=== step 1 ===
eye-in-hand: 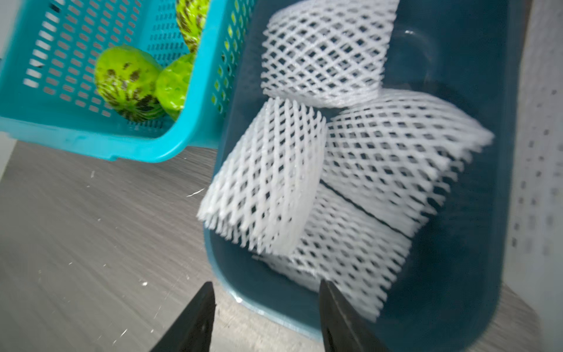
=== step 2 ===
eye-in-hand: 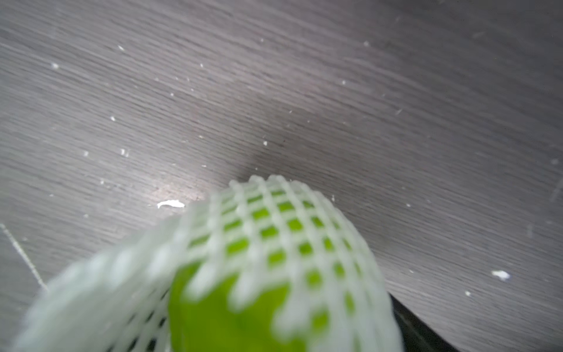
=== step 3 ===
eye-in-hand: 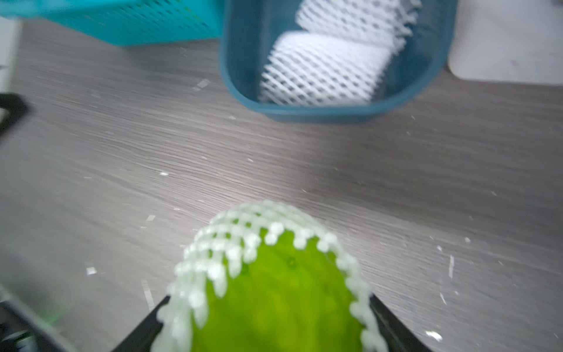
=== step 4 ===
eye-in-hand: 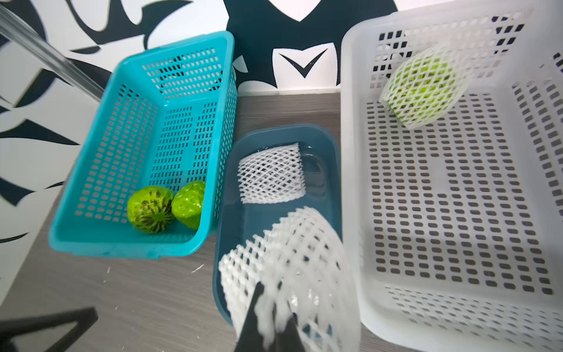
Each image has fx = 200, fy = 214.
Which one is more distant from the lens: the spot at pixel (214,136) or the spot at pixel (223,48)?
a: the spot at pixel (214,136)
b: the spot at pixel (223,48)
b
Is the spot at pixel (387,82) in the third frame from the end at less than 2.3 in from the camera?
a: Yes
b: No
b
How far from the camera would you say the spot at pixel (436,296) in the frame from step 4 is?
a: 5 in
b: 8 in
b
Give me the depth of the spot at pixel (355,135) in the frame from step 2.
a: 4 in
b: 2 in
a
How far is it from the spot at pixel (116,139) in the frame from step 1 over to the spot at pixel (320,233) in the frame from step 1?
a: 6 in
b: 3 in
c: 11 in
a
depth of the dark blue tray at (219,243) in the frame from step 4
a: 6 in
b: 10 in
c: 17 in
b
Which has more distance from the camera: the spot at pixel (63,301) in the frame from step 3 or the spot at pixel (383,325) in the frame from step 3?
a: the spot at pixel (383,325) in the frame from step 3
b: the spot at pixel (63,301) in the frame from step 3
b
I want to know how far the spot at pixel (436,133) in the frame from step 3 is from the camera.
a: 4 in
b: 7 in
b
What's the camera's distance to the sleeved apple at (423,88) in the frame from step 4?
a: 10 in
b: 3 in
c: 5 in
a
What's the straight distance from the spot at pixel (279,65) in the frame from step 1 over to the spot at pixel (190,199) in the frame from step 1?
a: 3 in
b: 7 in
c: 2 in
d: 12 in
b
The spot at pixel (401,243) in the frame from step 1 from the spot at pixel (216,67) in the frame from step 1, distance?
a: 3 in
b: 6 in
b
